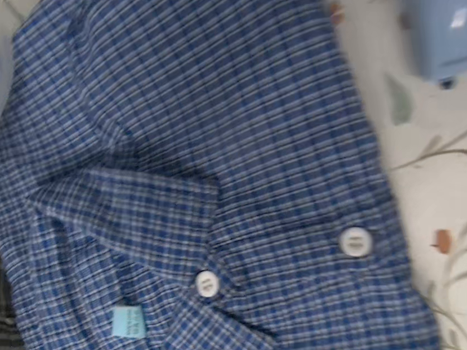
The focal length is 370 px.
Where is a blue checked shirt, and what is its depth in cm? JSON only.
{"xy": [184, 152], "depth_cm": 20.4}
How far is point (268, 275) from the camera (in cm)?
18.7
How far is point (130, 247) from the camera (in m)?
0.200
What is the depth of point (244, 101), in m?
0.187
